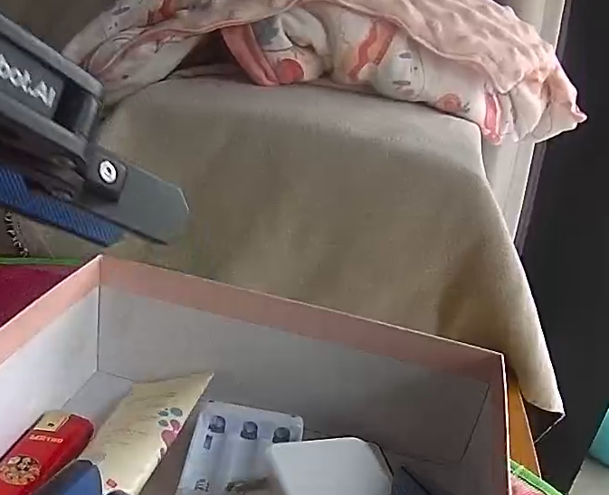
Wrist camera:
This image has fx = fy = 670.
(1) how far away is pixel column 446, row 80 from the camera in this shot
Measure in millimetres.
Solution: 480
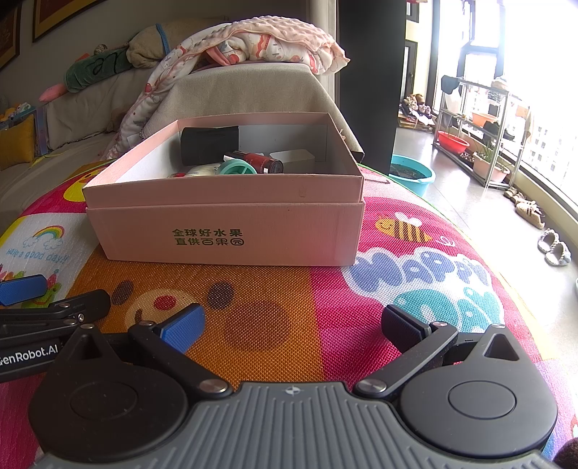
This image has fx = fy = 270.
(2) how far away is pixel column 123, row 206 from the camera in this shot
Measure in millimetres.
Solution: 155
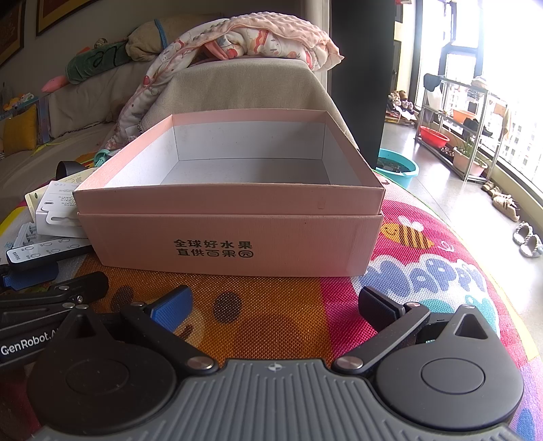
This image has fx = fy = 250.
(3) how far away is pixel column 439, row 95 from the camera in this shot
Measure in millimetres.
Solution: 1824
